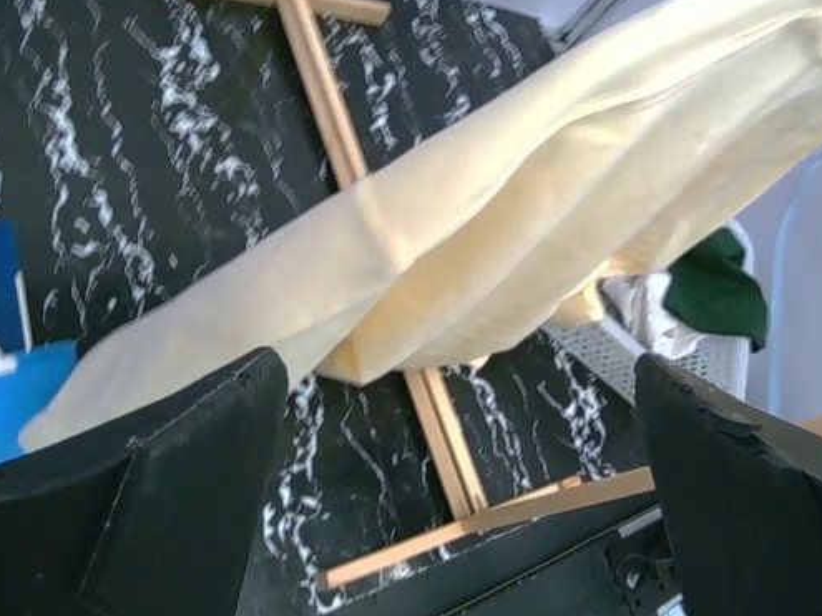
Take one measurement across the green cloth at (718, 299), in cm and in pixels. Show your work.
Actual size ≈ 10.5 cm
Opposite edges: (679, 319), (756, 281)
Size in pixels = √((756 − 679)² + (319 − 281)²) = 86 px
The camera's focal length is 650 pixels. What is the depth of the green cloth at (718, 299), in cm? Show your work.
Depth = focal length × actual size ÷ size in pixels = 650 × 10.5 ÷ 86 = 79.4 cm
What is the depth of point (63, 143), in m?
0.51
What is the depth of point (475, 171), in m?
0.20
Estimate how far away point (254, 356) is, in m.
0.14
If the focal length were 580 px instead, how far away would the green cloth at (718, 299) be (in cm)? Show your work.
Depth = focal length × actual size ÷ size in pixels = 580 × 10.5 ÷ 86 = 70.8 cm
